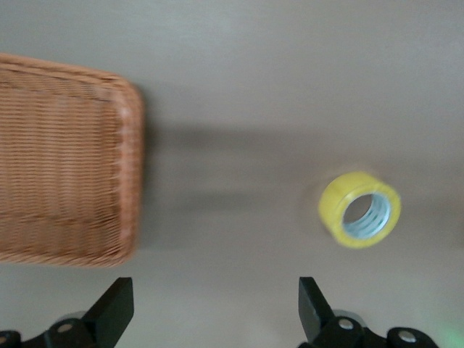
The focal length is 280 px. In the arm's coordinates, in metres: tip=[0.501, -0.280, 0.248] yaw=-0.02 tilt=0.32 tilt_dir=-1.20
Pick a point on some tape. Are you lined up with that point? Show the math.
Tape: pixel (359, 233)
Spot straight below the gripper: (203, 155)
Offset right in the picture ≈ 0.235 m
Offset up in the picture ≈ -0.132 m
Picture right, in the arm's axes = (cos(yaw), sin(yaw)) = (cos(-0.02), sin(-0.02)) = (1.000, -0.020)
Picture up, in the arm's axes = (-sin(yaw), cos(yaw)) = (0.020, 1.000)
Move = offset right × picture right + offset up × picture up = 0.235 × (1.000, -0.020) + (-0.132) × (0.020, 1.000) = (0.232, -0.137) m
Goal = tip + move = (0.501, -0.280) + (0.232, -0.137) = (0.733, -0.417) m
Length of the move = √(0.232² + (-0.137)²) = 0.269 m
Lined up (within 0.02 m)? 0.269 ≥ 0.02, so no
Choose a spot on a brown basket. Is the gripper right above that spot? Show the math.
Brown basket: pixel (71, 126)
Spot straight below the gripper: (203, 155)
Offset right in the picture ≈ -0.163 m
Offset up in the picture ≈ 0.050 m
Picture right, in the arm's axes = (cos(yaw), sin(yaw)) = (cos(-0.02), sin(-0.02)) = (1.000, -0.020)
Picture up, in the arm's axes = (-sin(yaw), cos(yaw)) = (0.020, 1.000)
Move = offset right × picture right + offset up × picture up = -0.163 × (1.000, -0.020) + 0.050 × (0.020, 1.000) = (-0.162, 0.053) m
Goal = tip + move = (0.501, -0.280) + (-0.162, 0.053) = (0.339, -0.227) m
Length of the move = √((-0.162)² + 0.053²) = 0.170 m
Lined up (within 0.02 m)? 0.170 ≥ 0.02, so no
